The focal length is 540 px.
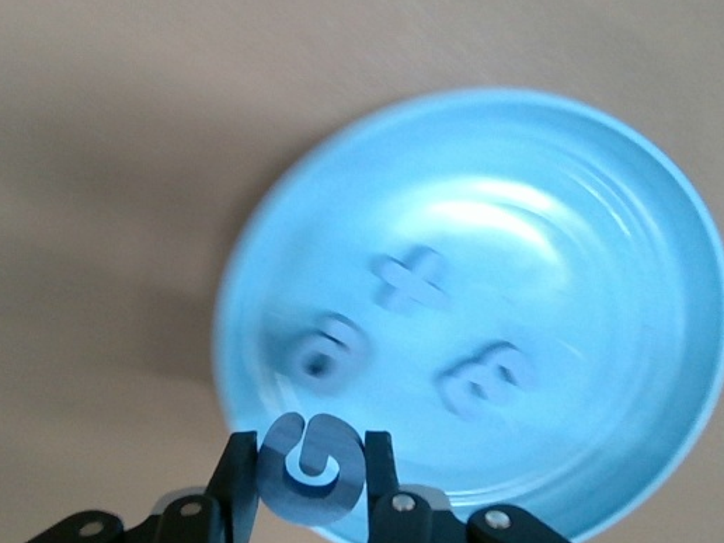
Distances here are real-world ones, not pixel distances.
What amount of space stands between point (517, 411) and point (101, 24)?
0.220 m

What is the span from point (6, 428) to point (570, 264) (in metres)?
0.244

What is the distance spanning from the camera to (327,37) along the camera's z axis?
7.65 inches

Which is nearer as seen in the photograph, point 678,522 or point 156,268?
point 156,268

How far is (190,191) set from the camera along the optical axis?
0.205 m

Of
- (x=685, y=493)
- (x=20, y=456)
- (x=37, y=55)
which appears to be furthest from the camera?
(x=685, y=493)

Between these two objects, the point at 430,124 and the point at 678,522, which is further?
the point at 678,522

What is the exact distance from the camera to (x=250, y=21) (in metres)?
0.191

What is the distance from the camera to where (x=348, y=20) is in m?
0.193

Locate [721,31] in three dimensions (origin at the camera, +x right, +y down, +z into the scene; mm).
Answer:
(134, -89, 203)

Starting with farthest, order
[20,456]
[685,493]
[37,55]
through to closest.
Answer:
[685,493], [20,456], [37,55]

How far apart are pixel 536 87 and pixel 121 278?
0.579 feet

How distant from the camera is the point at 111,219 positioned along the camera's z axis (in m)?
0.206

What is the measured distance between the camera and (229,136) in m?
0.201

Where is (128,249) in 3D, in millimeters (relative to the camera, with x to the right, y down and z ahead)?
(-92, -9, 209)

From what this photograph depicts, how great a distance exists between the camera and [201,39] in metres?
0.191

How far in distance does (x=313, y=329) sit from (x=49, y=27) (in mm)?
145

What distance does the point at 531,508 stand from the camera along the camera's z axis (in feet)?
0.772

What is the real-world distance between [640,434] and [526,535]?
5.86 inches

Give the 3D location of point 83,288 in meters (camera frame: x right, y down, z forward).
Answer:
(-0.111, 0.007, 0.212)

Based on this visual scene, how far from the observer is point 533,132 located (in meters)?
0.196

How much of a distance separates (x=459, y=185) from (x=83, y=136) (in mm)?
141
